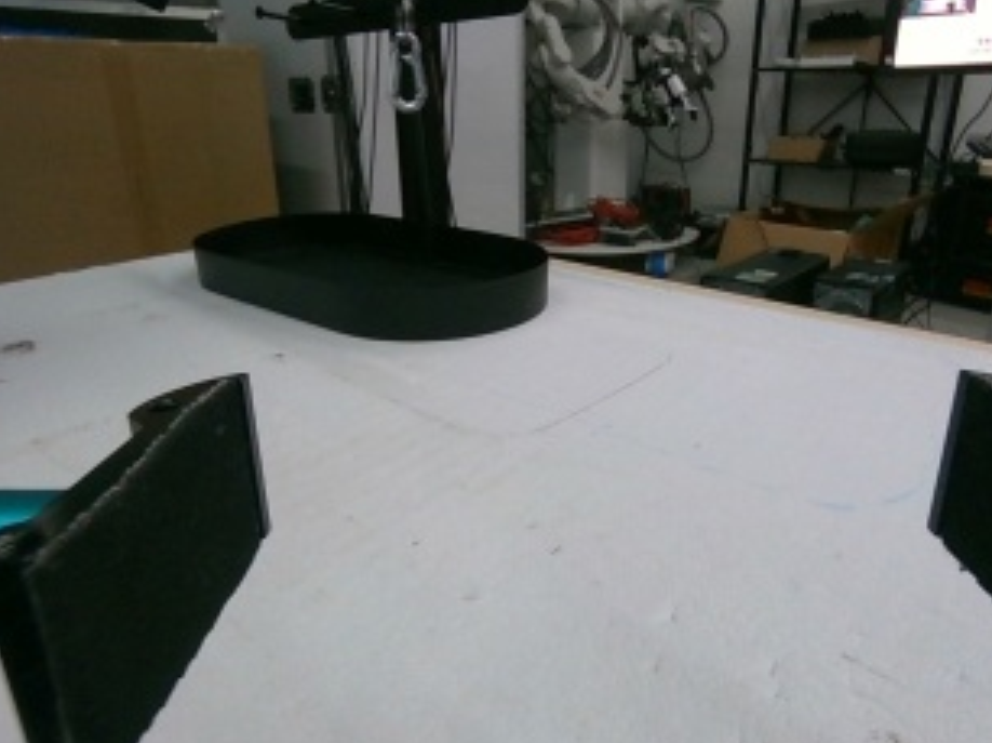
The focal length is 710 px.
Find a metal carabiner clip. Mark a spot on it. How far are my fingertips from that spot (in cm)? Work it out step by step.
Where the fingertips would meet: pixel (576, 413), depth ~ 11.2 cm
Metal carabiner clip: pixel (403, 40), depth ~ 47.2 cm
Forward = object depth - fingertip depth = 47.2 - 11.2 = 36.0 cm
Right of the fingertips ~ -8.8 cm
Down from the fingertips ~ -23.0 cm
Straight-line distance = sqrt(forward**2 + right**2 + down**2) = sqrt(36.0**2 + (-8.8)**2 + (-23.0)**2) = 43.6 cm
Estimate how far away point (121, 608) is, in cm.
6.2
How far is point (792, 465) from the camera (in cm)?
26.2
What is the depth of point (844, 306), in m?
1.631
